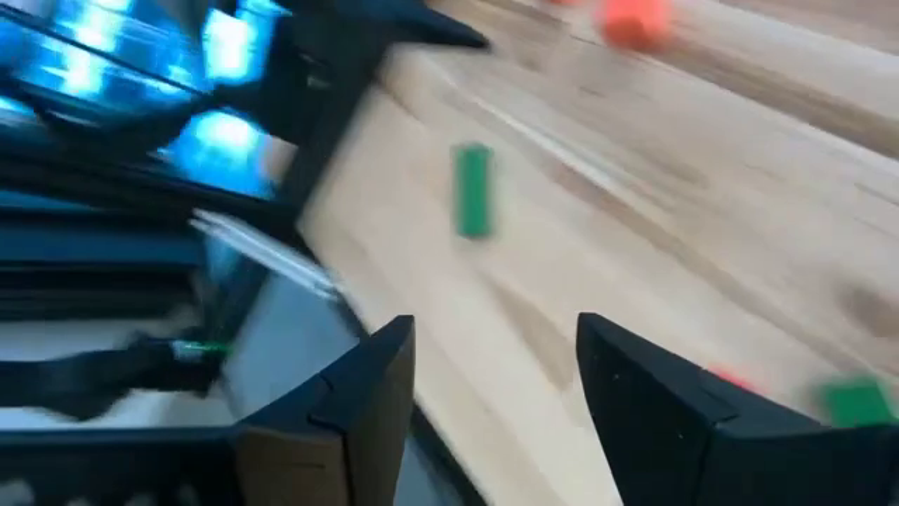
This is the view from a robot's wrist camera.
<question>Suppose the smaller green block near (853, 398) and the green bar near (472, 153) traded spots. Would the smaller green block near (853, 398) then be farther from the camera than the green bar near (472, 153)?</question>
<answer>Yes.</answer>
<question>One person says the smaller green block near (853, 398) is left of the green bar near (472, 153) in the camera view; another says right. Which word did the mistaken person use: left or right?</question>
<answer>Left.</answer>
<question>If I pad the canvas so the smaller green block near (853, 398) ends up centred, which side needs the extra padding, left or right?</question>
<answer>Right.</answer>
